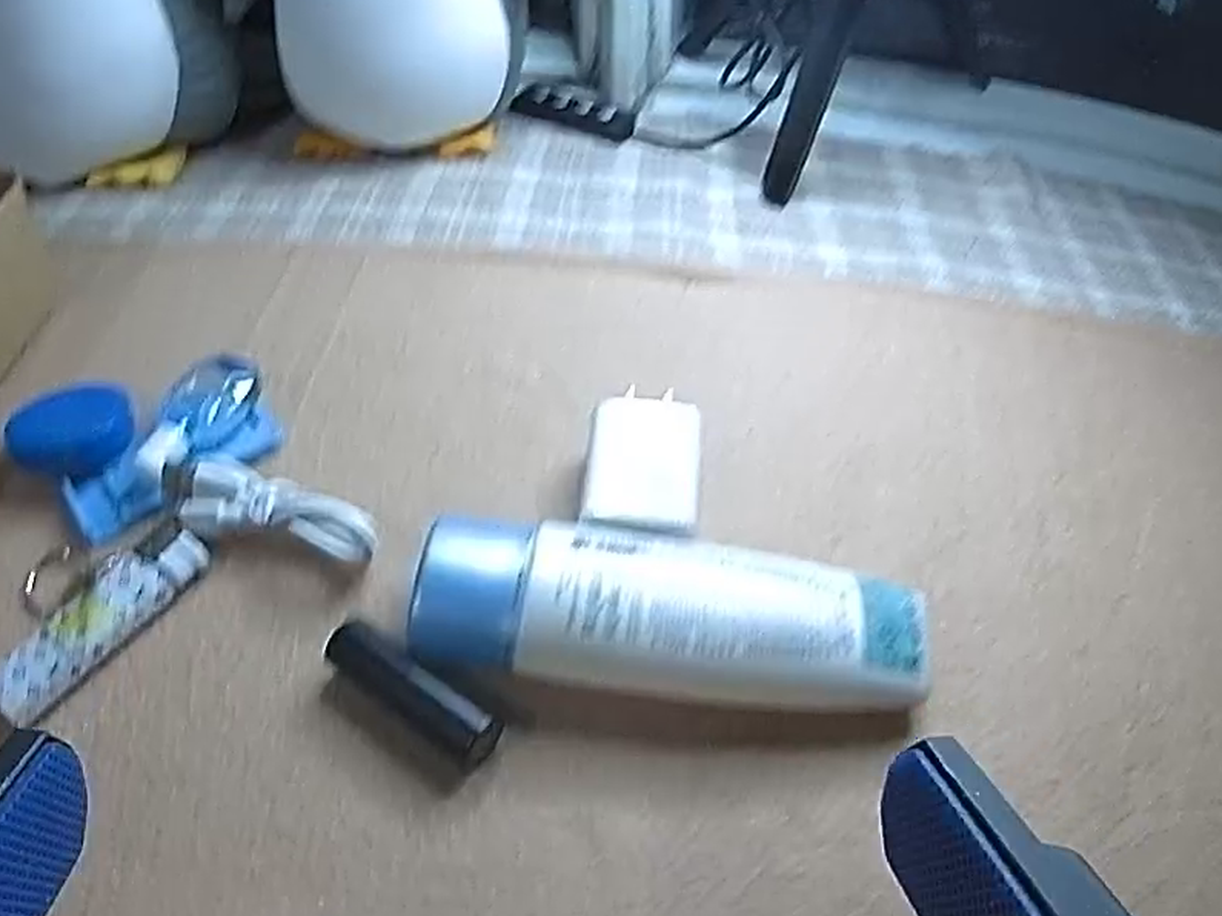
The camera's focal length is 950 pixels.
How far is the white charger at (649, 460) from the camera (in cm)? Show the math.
Physical size ≈ 3.5 cm
Opposite edges: (586, 453), (700, 467)
Size in pixels = sqrt((700 - 586)^2 + (467 - 453)^2) = 115 px
Depth = focal length * physical size / size in pixels = 950 * 3.5 / 115 = 28.9 cm
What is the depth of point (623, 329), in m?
0.358
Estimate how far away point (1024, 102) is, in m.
0.469
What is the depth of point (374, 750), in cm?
24.3
